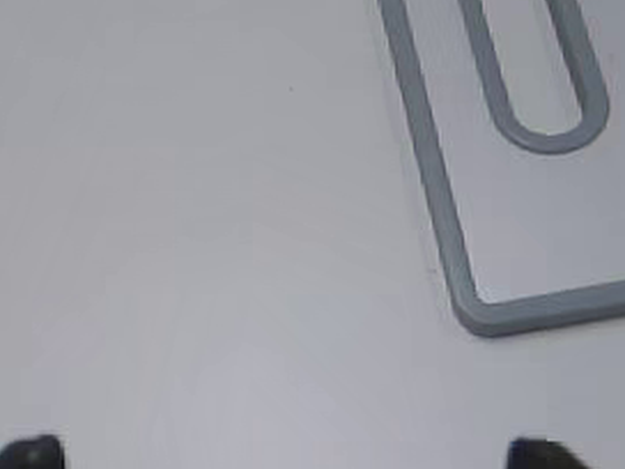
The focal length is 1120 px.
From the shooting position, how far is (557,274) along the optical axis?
36.2cm

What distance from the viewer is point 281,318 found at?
0.371 m

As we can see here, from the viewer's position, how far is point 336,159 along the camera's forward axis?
15.49 inches

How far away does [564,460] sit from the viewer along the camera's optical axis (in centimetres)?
11.3

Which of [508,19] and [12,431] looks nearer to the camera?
[12,431]

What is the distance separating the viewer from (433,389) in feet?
1.172

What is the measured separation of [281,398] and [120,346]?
0.187 feet

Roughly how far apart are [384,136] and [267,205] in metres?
0.048

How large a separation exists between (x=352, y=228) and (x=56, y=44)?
0.137 meters

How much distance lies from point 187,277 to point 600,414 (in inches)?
5.49

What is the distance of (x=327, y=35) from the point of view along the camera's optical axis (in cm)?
41.5

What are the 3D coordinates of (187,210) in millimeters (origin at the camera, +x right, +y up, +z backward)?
(-44, 8, -390)

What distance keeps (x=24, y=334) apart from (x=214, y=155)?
91mm

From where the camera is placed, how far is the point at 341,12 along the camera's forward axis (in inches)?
16.47

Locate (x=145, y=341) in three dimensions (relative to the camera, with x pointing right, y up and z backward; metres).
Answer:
(-0.055, -0.035, -0.372)

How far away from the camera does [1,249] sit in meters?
0.390

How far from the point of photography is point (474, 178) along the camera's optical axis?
37.9 cm

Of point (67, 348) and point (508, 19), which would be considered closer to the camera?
point (67, 348)

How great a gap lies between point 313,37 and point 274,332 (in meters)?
0.115

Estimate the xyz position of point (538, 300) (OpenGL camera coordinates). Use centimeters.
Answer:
(7.1, -2.1, -35.8)
